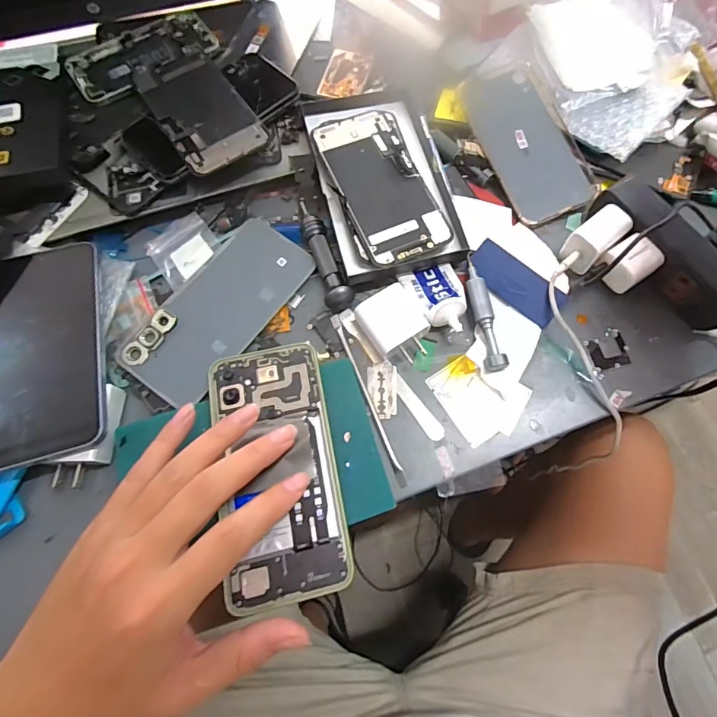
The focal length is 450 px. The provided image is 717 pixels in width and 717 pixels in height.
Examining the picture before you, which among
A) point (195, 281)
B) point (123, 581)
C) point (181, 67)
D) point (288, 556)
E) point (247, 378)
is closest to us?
point (123, 581)

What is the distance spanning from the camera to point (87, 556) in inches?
10.29

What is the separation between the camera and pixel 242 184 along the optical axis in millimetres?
374

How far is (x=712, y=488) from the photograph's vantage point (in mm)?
961

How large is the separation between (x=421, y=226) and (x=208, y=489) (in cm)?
23.8

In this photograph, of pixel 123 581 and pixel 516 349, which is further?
pixel 516 349

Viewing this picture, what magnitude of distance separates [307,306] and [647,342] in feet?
0.896

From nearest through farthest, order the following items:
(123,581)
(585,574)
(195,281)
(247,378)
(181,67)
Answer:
(123,581), (247,378), (195,281), (181,67), (585,574)

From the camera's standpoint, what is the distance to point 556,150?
372 millimetres

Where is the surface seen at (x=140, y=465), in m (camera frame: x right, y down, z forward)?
(-0.126, 0.060, 0.281)

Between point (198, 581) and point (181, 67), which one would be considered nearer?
point (198, 581)

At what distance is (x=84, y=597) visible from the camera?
24.7cm

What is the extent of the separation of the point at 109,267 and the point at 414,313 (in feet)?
0.790

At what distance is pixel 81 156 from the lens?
378 millimetres

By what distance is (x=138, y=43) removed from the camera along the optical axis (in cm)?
40.9

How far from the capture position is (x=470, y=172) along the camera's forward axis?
1.258 feet

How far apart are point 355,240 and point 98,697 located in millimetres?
304

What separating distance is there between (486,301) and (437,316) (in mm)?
44

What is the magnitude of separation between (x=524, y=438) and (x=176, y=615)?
0.768 feet

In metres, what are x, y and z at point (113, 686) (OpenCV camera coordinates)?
(-0.118, 0.157, 0.247)

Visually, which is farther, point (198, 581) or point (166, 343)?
point (166, 343)

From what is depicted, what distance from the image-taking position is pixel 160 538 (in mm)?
251

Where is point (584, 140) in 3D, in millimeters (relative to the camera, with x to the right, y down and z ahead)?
(203, -196, 365)
